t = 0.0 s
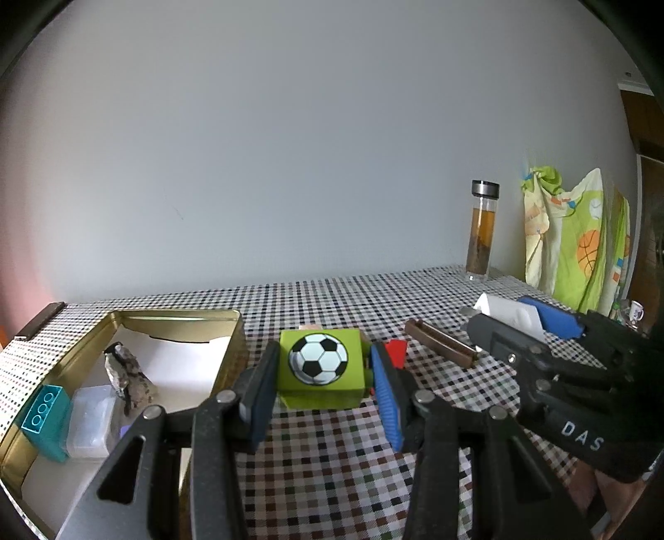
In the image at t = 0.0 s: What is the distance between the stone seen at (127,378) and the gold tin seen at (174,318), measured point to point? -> 119 millimeters.
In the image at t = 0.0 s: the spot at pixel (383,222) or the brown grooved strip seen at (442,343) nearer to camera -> The brown grooved strip seen at (442,343).
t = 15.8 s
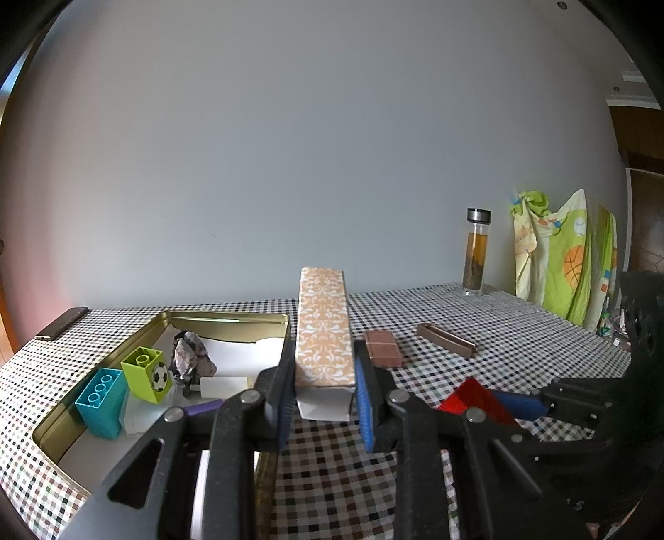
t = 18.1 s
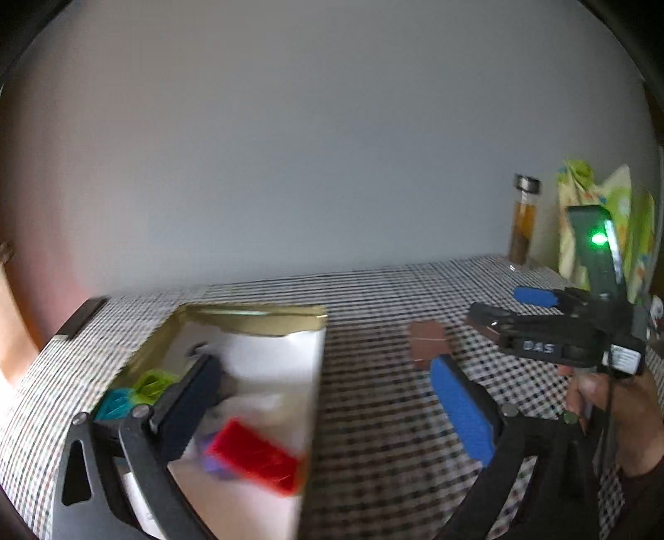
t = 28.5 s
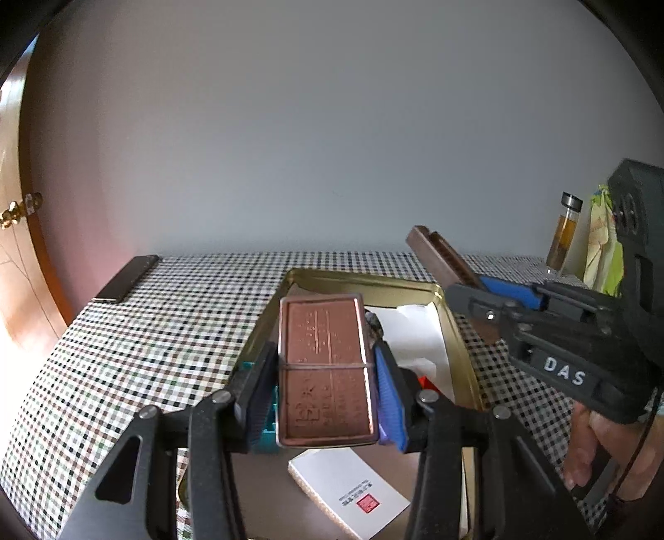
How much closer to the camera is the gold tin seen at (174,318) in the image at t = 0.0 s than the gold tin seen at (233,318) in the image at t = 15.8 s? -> 63 millimeters.
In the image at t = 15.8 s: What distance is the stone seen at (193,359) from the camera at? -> 210 millimeters.
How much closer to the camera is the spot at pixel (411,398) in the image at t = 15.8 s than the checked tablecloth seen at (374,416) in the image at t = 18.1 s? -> 118 millimeters.
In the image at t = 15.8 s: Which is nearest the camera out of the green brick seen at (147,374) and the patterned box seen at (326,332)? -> The patterned box.
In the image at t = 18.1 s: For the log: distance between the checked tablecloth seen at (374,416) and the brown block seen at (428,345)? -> 101 millimeters.
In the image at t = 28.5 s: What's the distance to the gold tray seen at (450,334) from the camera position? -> 244 millimeters.
